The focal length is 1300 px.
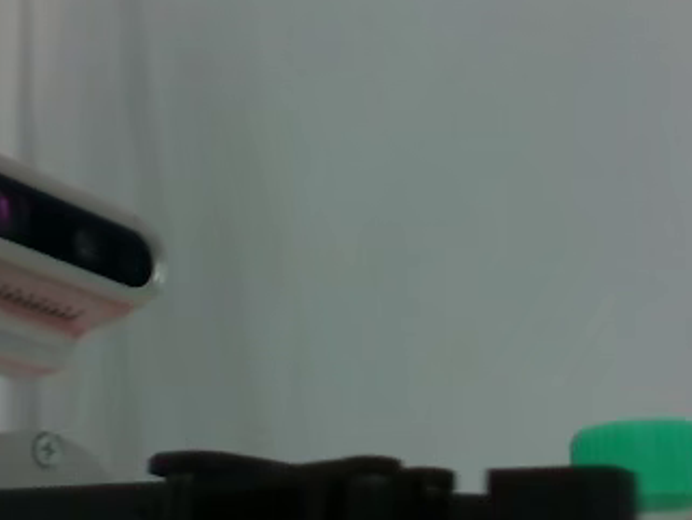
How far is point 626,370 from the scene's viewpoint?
25.58 inches

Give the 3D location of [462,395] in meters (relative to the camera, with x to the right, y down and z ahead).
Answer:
(0.066, 0.077, 0.738)

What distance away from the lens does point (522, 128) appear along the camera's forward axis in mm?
723

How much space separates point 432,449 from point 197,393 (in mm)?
234

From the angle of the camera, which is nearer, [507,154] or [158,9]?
[507,154]

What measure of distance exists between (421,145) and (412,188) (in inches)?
1.03

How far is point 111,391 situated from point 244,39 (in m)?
0.284

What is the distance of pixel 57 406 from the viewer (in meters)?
1.022

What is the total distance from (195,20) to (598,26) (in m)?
0.381

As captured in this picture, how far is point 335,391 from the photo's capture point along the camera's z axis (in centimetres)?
82.7

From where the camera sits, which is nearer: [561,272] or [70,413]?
[561,272]

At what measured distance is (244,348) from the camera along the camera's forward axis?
2.945 ft

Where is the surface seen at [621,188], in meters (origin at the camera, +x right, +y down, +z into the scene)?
(0.139, -0.036, 0.663)

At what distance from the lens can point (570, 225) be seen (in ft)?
2.259

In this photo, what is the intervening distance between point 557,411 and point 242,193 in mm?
326

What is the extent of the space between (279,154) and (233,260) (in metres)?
0.082

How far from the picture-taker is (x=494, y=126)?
74.0 centimetres

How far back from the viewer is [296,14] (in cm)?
89.1

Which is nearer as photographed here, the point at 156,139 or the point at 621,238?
the point at 621,238

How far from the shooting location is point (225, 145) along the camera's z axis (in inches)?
36.98

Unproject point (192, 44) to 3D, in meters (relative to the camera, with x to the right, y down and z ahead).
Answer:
(-0.112, -0.158, 0.977)
